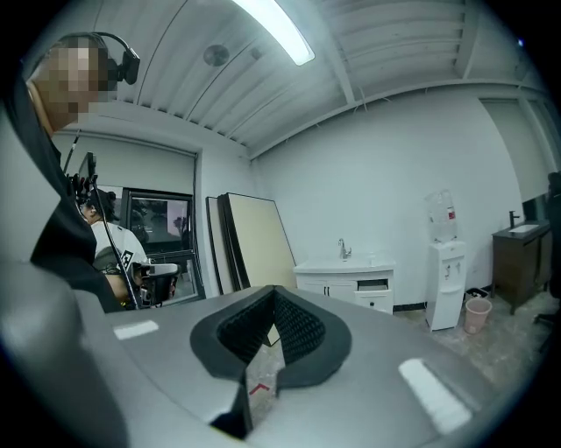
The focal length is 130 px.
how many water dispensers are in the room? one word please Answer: one
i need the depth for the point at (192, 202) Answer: 172 centimeters.
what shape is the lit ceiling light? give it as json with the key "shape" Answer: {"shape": "long rectangle"}
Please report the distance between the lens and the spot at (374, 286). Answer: 101 centimeters.
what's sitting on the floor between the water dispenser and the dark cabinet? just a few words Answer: a pink trash bin
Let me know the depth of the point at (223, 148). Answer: 201 centimeters.
